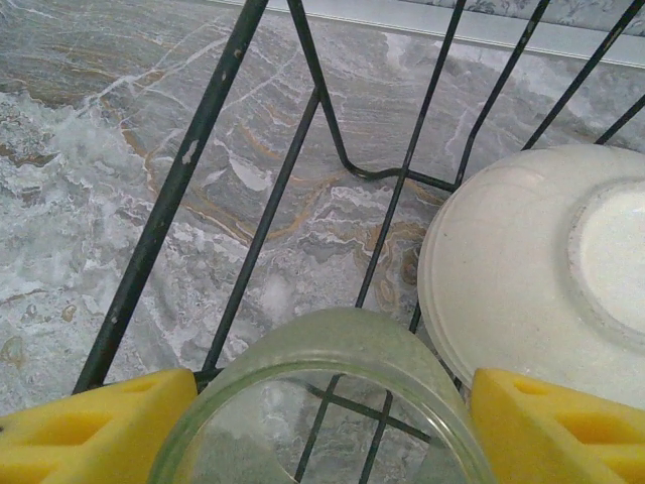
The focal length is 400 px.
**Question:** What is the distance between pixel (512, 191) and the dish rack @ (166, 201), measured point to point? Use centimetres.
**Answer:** 11.0

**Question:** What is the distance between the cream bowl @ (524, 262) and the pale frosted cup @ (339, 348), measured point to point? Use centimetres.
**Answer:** 8.1

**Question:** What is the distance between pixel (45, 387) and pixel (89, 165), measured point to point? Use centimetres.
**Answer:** 12.2

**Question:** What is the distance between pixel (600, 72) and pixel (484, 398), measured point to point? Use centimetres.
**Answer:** 22.4

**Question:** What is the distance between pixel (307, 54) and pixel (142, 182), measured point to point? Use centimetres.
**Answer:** 13.6

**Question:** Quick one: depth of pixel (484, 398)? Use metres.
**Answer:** 0.086

